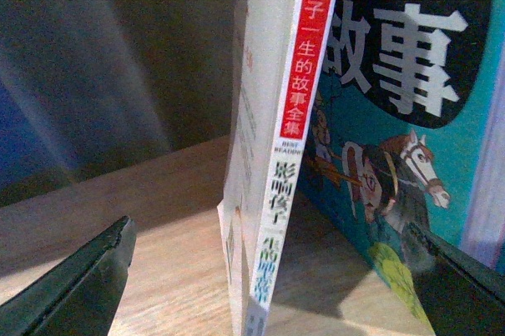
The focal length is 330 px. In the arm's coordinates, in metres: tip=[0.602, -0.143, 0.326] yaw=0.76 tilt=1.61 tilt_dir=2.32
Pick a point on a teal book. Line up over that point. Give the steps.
Teal book: pixel (406, 147)
Spot straight below the gripper: (266, 231)
Gap right in the image ≈ 0.060 m
Gap up in the image ≈ 0.043 m
Image right, in the arm's axes = (cos(yaw), sin(yaw)) = (cos(0.76), sin(0.76)) = (0.725, 0.689)
Image up, in the arm's axes = (-sin(yaw), cos(yaw)) = (-0.689, 0.725)
Move = gap right · image right + gap up · image up = 0.060 · (0.725, 0.689) + 0.043 · (-0.689, 0.725) = (0.014, 0.073) m
Target = tip + move = (0.602, -0.143) + (0.014, 0.073) = (0.616, -0.070) m
Distance to move = √(0.014² + 0.073²) = 0.074 m
Already lined up (within 0.02 m)? 0.074 ≥ 0.02, so no
